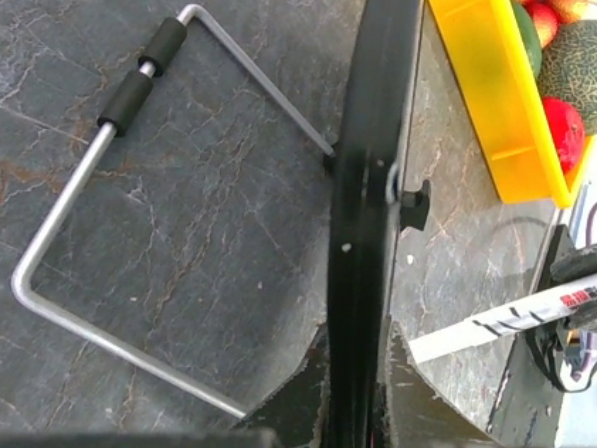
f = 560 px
Let me know the depth of point (x=270, y=14).
11.7 inches
Give me the direct distance from point (x=270, y=14) to point (x=454, y=226).
8.2 inches
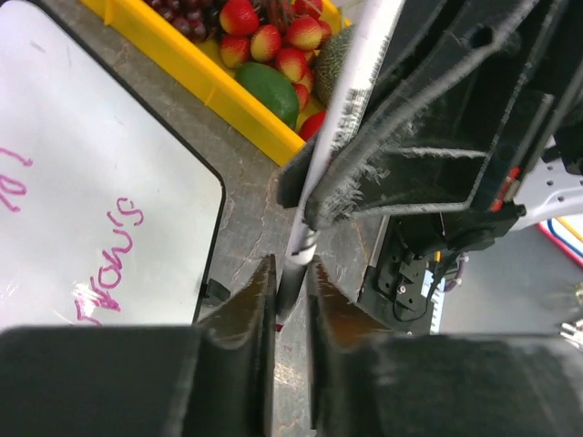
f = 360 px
Let me know the depth of point (x=174, y=142).
11.4 inches
Give me the direct distance from point (x=96, y=134) to point (x=393, y=187).
7.8 inches
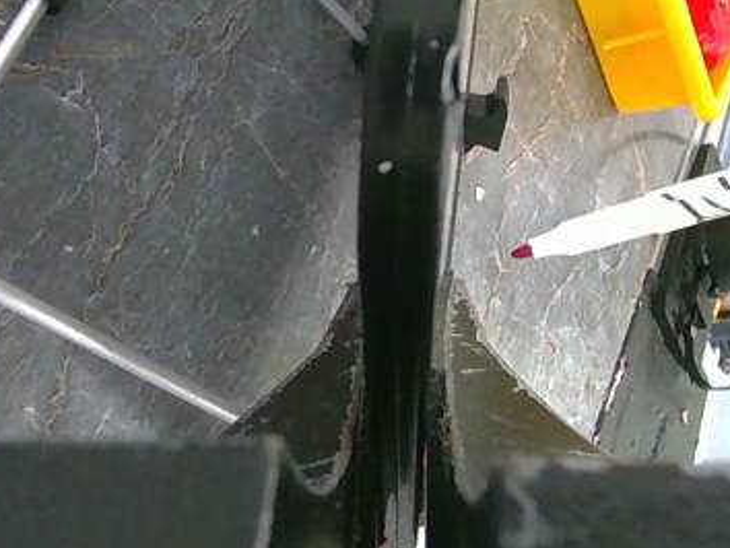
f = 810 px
Let me know the depth of point (x=675, y=223).
7.2 inches
Give me the direct distance from point (x=246, y=153) to point (x=675, y=223).
5.2 inches
